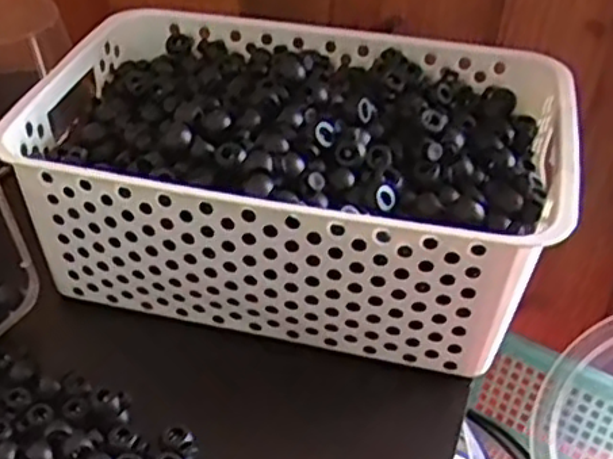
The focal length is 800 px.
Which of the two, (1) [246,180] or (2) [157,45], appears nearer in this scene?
(1) [246,180]

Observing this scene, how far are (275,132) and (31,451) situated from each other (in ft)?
0.695

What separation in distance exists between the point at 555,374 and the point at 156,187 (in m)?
0.474

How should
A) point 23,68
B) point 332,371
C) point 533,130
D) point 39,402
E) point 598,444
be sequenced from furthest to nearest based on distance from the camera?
point 598,444 → point 23,68 → point 533,130 → point 332,371 → point 39,402

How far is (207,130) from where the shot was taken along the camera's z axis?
0.453 meters

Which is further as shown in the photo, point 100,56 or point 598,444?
point 598,444

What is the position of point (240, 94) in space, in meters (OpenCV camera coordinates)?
(-0.040, -0.081, 0.488)

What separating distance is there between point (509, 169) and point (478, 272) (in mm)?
106

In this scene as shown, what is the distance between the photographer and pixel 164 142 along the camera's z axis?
1.448 feet

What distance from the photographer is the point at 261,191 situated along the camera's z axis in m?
0.406

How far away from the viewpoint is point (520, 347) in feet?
2.457

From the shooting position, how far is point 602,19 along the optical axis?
2.307 feet

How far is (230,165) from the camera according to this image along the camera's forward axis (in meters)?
0.429

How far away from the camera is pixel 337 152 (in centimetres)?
44.6

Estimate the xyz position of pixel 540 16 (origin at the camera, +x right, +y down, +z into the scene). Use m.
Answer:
(0.201, -0.182, 0.720)

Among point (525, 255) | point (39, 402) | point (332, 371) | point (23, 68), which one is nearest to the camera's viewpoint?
point (525, 255)

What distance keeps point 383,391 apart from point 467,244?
121mm

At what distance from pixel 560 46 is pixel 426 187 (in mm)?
360

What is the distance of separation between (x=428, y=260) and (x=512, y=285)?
0.042 m

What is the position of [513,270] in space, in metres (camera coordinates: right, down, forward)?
(0.099, 0.020, 0.391)

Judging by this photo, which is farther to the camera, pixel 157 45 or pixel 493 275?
pixel 157 45

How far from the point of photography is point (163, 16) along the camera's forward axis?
572mm

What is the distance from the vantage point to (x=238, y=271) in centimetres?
43.1
